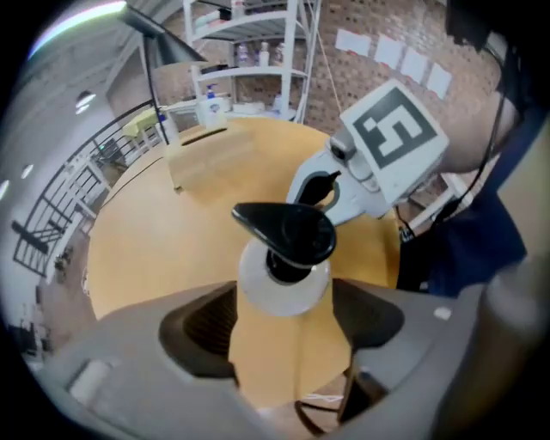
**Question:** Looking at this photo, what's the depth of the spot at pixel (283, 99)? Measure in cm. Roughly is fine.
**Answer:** 77 cm

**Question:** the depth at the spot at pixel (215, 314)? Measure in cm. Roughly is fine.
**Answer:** 7 cm

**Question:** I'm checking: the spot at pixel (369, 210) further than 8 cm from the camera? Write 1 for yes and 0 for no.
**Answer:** 1

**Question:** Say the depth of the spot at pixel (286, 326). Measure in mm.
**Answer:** 152 mm

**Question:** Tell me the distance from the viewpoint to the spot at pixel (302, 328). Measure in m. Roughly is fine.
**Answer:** 0.15 m

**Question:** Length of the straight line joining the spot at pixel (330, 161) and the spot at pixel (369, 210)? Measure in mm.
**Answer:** 69 mm

